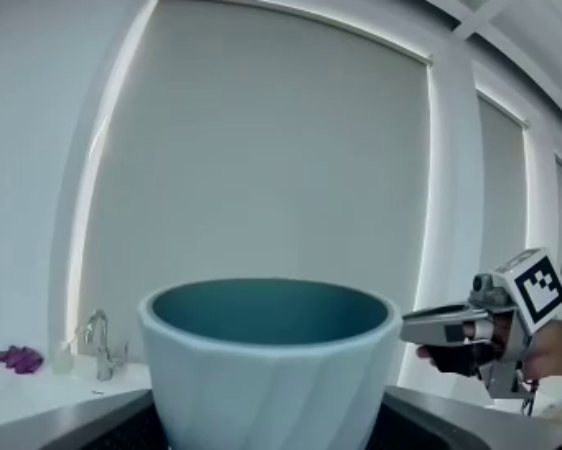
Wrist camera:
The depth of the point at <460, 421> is 5.6 centimeters.
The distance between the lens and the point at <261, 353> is 5.4 centimeters.
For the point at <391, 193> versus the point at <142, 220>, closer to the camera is the point at <142, 220>.
